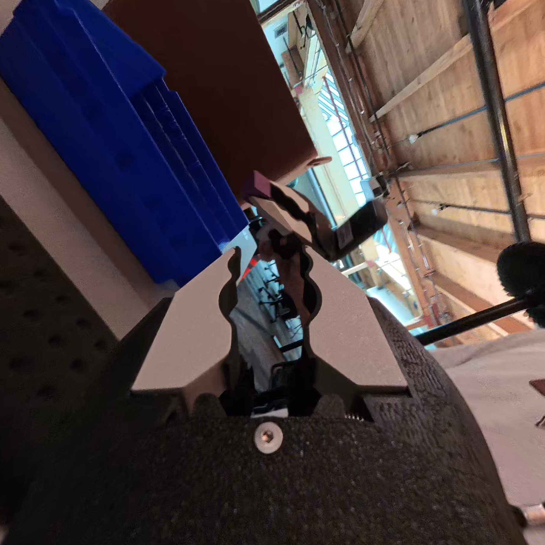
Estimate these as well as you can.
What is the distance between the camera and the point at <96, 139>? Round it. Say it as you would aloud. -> Twenty-four centimetres.
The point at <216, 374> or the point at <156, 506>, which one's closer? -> The point at <156, 506>.
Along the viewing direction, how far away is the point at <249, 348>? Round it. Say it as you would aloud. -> Two hundred eighty-nine centimetres.
